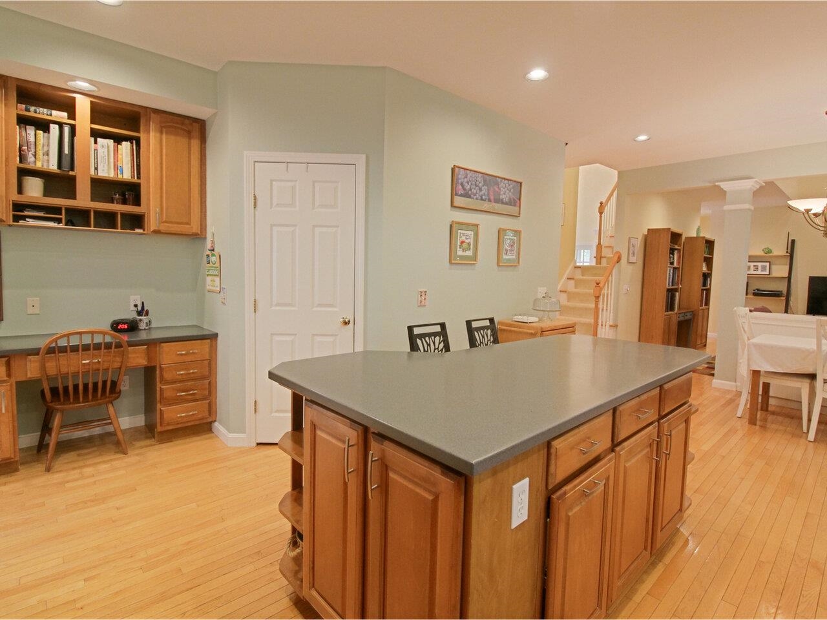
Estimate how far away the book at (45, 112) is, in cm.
289.6
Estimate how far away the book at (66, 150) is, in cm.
297.9
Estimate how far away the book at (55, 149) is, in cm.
294.1
